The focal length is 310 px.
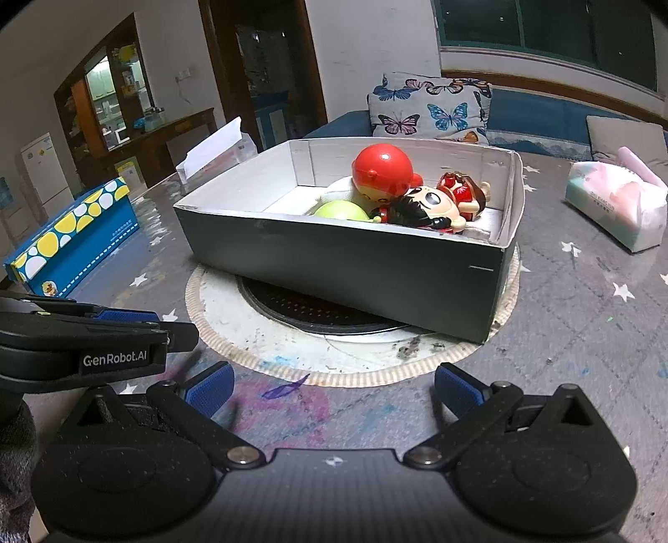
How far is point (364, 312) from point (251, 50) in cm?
403.5

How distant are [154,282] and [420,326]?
0.277 metres

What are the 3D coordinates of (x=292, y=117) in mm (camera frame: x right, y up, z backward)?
(-512, 2073, -3331)

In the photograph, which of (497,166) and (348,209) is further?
(497,166)

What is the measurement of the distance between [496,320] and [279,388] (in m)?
0.149

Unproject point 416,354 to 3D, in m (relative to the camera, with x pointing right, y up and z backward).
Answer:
(0.050, -0.040, -0.184)

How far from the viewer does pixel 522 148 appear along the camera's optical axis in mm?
1382

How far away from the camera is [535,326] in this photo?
0.179 metres

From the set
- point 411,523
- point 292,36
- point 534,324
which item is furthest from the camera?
point 292,36

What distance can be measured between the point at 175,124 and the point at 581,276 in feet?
8.229

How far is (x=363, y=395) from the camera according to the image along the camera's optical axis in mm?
168

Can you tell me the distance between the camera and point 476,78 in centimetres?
159.3

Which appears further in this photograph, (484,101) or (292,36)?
(292,36)

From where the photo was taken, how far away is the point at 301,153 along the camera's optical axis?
38.1cm

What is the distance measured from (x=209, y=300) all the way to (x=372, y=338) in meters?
0.149

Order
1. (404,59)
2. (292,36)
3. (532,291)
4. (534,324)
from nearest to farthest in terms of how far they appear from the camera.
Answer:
(534,324) < (532,291) < (404,59) < (292,36)

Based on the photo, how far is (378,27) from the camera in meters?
1.412

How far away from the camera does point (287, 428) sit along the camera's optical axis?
15.9 centimetres

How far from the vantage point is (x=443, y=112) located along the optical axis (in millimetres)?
1324

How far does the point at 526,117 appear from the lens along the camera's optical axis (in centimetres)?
132.7

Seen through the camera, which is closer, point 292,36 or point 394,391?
point 394,391

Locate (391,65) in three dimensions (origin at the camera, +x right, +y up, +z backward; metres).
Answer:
(0.365, 1.421, -1.576)

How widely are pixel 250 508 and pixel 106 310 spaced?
18.4cm
